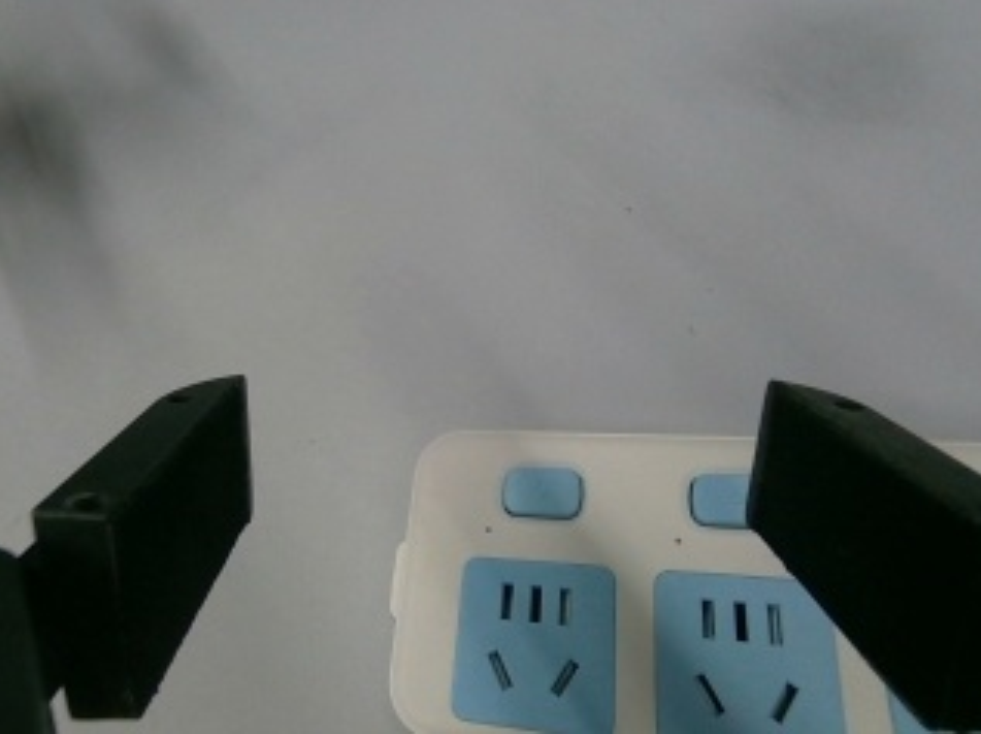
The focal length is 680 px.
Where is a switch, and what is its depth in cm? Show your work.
Position in the image: (543, 493)
Opposite edges: (502, 492), (583, 492)
Size in the image = 583 - 502 = 81 px
True size ≈ 1.9 cm
Distance from the camera = focal length × true size / size in the image = 680 × 1.9 / 81 = 16.0 cm
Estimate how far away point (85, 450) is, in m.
0.235
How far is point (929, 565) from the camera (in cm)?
6.7
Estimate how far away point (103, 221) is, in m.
0.283
